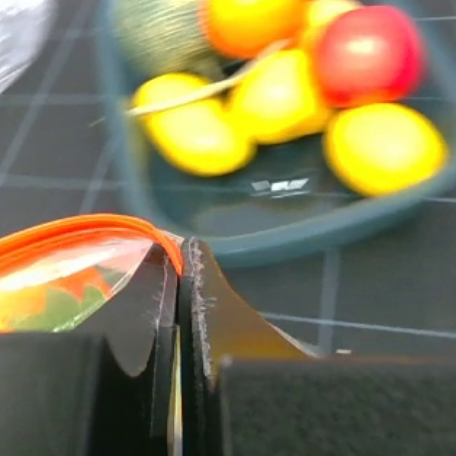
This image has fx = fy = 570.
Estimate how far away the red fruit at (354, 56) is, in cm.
40.4
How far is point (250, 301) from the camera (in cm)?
41.4
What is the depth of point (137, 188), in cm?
40.5
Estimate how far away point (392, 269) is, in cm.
40.4
